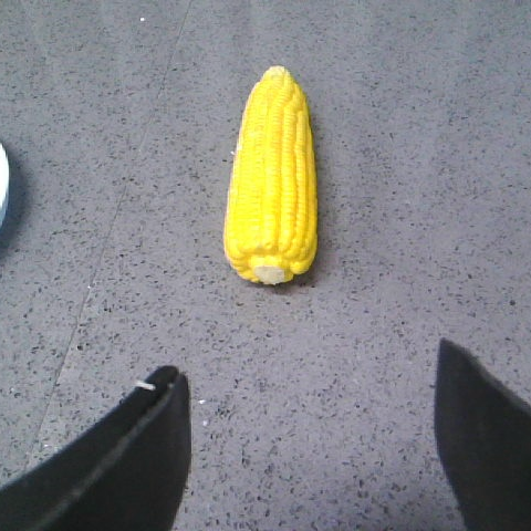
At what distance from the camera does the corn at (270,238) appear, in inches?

10.9

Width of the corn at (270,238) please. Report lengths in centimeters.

4.7

